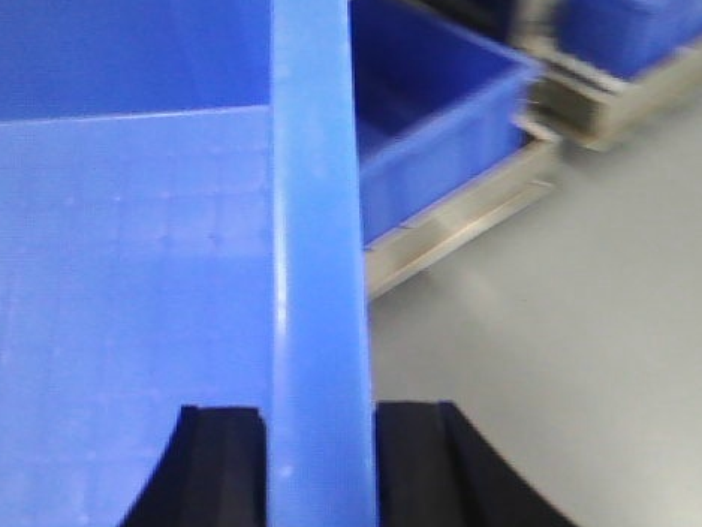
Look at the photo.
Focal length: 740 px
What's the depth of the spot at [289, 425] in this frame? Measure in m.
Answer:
I'd say 0.116 m.
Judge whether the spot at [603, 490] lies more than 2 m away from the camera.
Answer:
No
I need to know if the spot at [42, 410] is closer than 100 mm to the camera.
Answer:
No
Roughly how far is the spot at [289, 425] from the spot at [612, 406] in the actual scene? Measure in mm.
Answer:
I get 1246 mm.
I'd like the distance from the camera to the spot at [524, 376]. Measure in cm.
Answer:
130.6 cm, roughly.
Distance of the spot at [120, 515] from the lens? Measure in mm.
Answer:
About 254 mm from the camera.
